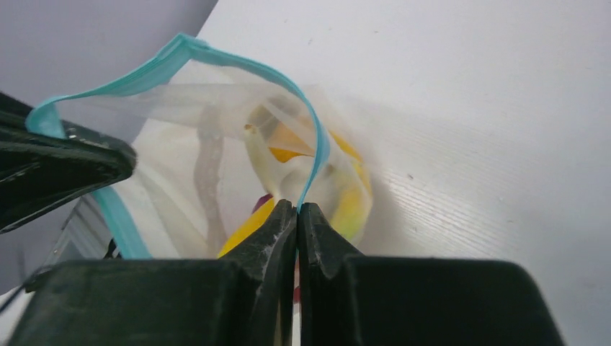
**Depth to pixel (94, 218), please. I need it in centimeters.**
60.3 cm.

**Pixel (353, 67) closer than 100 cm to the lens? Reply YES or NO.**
YES.

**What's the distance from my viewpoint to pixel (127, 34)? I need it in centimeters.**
58.0 cm.

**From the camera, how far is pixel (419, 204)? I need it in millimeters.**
356 mm.

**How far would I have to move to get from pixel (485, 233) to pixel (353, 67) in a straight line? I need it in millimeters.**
274 mm.

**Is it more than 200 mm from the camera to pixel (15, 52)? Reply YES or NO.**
YES.

